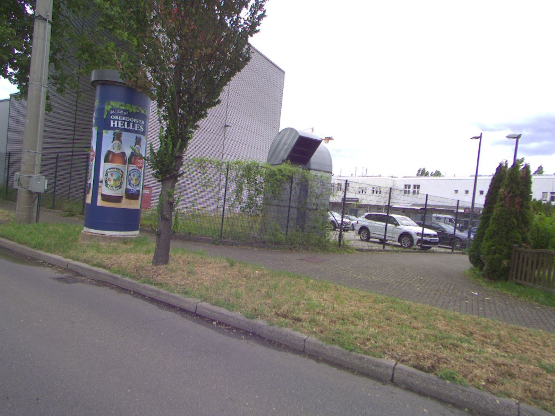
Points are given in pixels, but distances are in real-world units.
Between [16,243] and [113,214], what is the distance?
230 centimetres

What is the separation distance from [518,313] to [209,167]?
9080mm

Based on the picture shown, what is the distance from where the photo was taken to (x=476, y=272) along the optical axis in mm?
10753

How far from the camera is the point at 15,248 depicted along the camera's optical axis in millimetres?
7832

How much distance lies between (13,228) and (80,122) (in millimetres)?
13191

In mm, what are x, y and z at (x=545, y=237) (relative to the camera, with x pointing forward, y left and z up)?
(10060, -7724, -821)

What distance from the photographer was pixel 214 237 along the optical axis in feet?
38.0

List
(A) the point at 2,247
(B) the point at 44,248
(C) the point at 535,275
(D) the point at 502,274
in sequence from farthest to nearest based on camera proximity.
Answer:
(D) the point at 502,274, (C) the point at 535,275, (A) the point at 2,247, (B) the point at 44,248

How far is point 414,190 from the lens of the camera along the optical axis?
7458 centimetres

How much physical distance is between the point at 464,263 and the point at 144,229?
1242 cm

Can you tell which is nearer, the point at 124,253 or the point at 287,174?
the point at 124,253

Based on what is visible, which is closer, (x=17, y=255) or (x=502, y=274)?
(x=17, y=255)

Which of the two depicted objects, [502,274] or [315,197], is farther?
[315,197]

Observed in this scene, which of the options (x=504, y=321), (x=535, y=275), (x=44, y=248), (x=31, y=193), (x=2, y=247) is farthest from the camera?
(x=31, y=193)

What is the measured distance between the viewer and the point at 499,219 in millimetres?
9828

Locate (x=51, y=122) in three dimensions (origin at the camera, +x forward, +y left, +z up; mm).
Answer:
(21788, 14530, 5289)

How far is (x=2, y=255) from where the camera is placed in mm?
8561

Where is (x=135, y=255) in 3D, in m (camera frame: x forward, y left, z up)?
(7.32, 3.09, -0.99)

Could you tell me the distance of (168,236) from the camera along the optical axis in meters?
6.41

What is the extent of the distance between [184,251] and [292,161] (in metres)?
6.10

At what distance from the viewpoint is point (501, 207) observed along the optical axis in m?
9.90

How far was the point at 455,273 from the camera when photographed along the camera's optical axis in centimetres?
1109

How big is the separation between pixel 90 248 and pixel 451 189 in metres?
71.1
